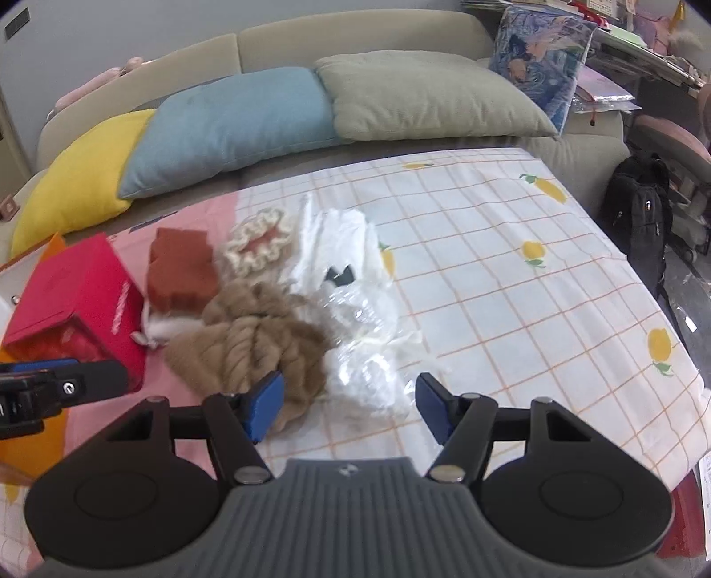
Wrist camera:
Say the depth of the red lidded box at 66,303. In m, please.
Roughly 0.196 m.
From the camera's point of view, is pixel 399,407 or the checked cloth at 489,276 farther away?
The checked cloth at 489,276.
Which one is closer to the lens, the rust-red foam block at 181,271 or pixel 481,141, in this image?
The rust-red foam block at 181,271.
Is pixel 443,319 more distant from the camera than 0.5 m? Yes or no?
No.
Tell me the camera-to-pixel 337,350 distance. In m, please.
Roughly 0.212 m.
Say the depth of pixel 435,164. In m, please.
Roughly 0.473 m.
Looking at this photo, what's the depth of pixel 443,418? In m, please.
Roughly 0.098 m.
